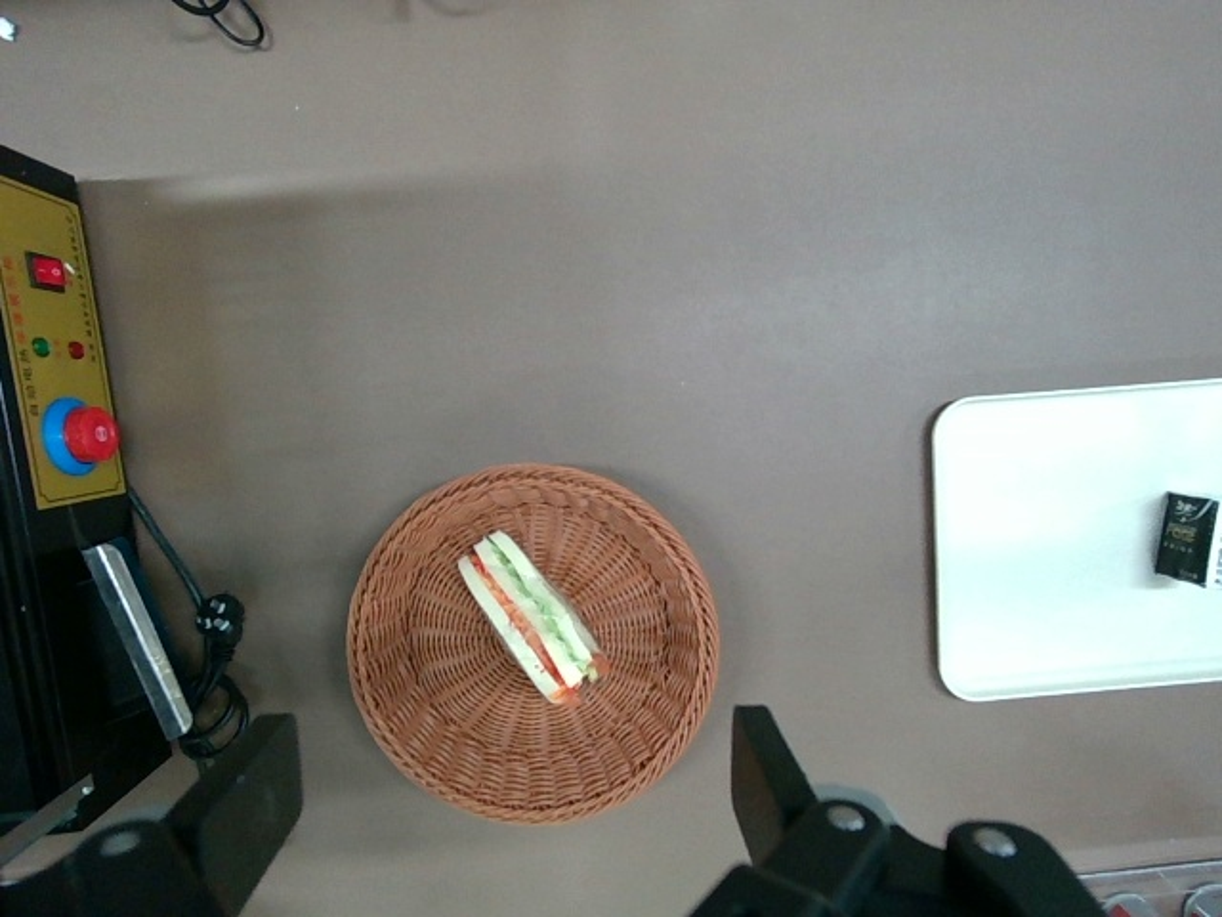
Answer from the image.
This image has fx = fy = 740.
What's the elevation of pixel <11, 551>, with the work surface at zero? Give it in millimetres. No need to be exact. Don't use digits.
One hundred forty-eight millimetres.
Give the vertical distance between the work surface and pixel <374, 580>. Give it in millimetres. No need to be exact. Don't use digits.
Fifty-eight millimetres.
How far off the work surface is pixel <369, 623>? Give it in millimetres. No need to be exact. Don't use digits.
Fifty-one millimetres.
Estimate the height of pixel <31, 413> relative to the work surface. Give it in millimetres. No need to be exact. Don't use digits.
One hundred eight millimetres.
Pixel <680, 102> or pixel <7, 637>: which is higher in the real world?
Pixel <7, 637>.
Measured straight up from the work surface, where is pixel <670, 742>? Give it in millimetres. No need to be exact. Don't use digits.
Fifty millimetres.
